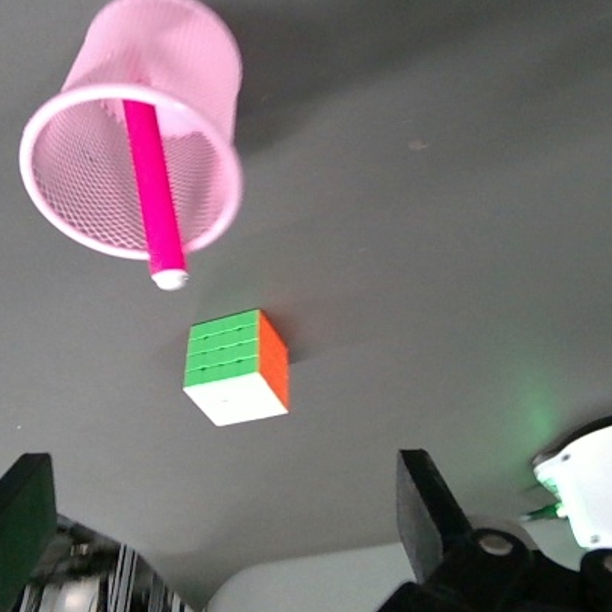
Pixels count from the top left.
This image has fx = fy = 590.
Along the gripper's pointing direction, the puzzle cube lies ahead of the fingertips by two hundred fifty-three millimetres.
